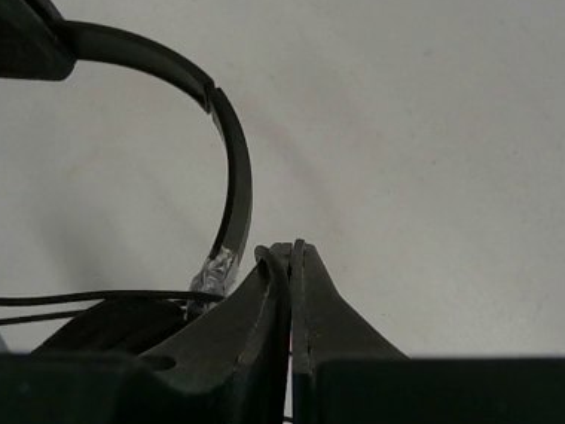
| the headband at column 231, row 168 camera depth (centimetres) | 20.6 |
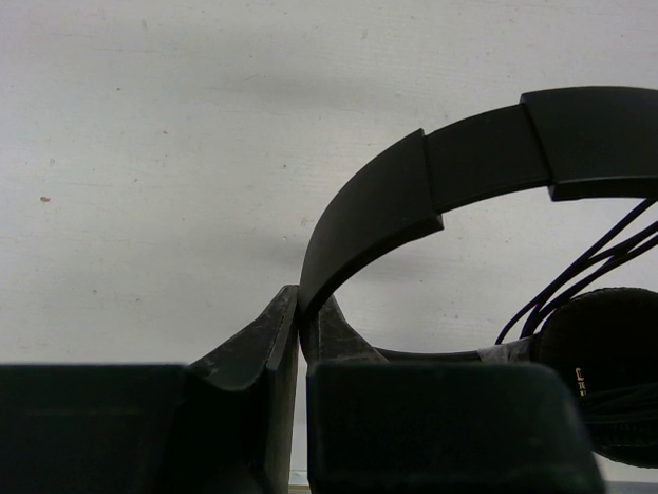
| the headphones at column 489, row 151 camera depth (centimetres) | 8.0 |
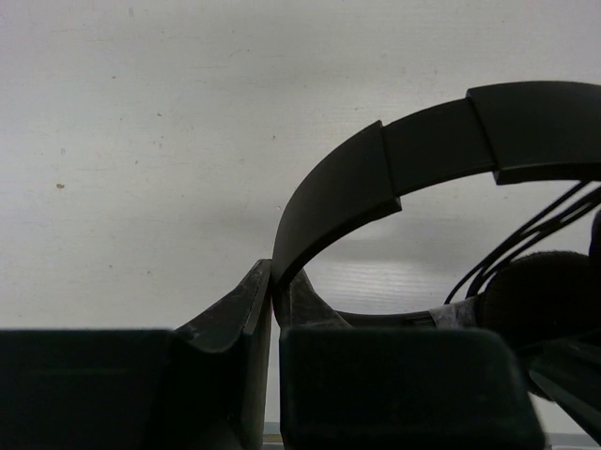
| the earcup at column 549, row 291 camera depth (centimetres) | 15.3 |
